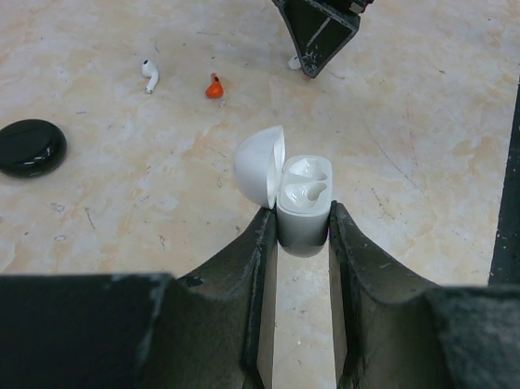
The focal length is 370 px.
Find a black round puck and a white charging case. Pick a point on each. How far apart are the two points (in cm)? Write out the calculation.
Black round puck: at (32, 142), depth ≈ 26.8 cm
White charging case: at (294, 188), depth ≈ 13.6 cm
Difference in the image plane ≈ 20.0 cm
Depth difference = 26.8 − 13.6 = 13.2 cm
Total distance = √(difference in the image plane² + depth difference²) = √(20.0² + 13.2²) = 24.0 cm
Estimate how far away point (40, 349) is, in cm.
3.0
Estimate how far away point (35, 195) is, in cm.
26.4
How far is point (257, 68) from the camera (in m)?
0.369
